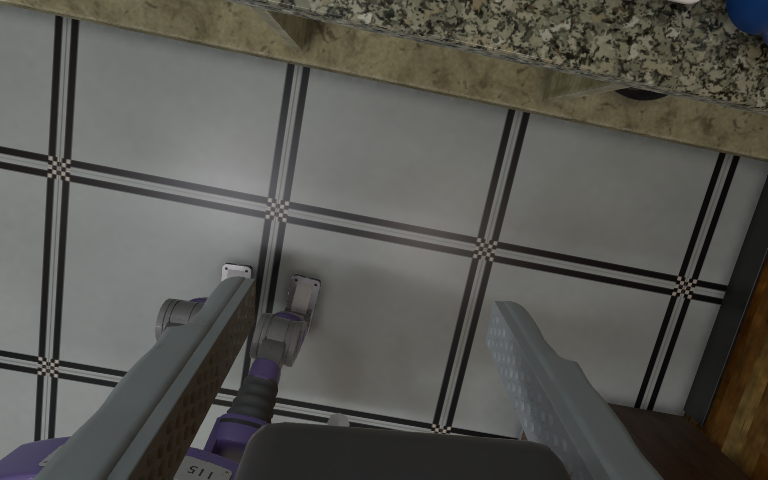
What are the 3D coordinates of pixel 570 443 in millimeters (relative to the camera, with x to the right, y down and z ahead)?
(39, 42, 100)

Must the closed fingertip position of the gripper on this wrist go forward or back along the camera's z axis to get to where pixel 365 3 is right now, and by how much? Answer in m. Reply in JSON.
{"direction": "forward", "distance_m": 0.339}

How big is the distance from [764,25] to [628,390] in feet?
4.248

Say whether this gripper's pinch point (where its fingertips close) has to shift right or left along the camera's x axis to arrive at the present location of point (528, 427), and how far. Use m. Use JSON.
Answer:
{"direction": "right", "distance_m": 0.040}

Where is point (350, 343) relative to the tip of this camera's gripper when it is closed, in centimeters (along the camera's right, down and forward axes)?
(-9.9, 29.1, 129.9)

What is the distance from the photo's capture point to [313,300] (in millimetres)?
1410

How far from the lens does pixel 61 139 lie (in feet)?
4.360

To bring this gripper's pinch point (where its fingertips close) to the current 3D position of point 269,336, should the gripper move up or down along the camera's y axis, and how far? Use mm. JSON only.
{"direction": "down", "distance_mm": 174}

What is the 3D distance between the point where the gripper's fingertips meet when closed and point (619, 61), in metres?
0.491

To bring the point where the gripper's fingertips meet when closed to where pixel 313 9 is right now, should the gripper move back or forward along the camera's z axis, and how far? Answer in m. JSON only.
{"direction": "forward", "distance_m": 0.340}

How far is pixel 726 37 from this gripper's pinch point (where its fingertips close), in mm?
566

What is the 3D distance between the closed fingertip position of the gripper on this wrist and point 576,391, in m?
0.073

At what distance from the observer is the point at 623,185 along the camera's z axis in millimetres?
1373

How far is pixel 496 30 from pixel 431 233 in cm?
90.6

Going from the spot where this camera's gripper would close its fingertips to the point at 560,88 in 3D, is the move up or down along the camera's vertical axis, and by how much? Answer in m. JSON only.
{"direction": "up", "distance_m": 0.382}

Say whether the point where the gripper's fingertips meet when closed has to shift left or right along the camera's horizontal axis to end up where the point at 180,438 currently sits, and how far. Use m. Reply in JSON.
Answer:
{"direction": "left", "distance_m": 0.039}

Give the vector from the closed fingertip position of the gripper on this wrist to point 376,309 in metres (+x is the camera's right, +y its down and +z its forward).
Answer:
(-0.019, 0.184, 1.277)

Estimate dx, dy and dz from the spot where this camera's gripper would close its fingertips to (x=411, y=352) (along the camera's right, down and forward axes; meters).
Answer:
(0.088, 0.320, 1.307)

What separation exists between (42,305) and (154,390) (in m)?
1.654

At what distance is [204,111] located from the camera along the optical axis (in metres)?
1.317
